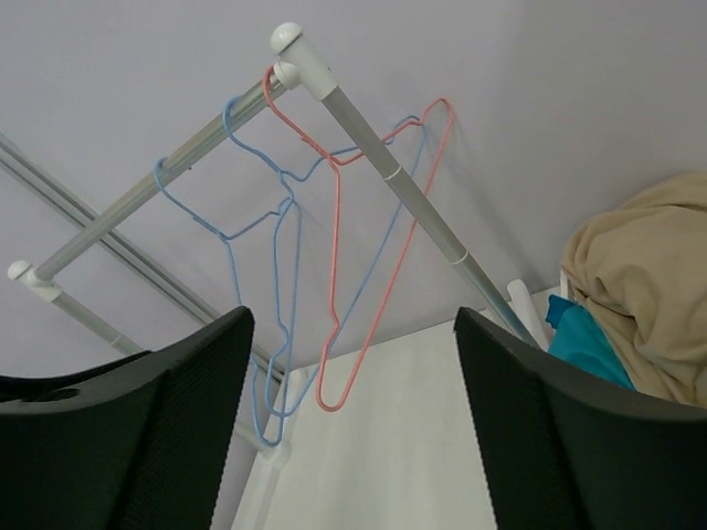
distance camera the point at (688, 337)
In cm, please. 38
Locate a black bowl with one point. Not visible.
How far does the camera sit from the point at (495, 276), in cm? 72
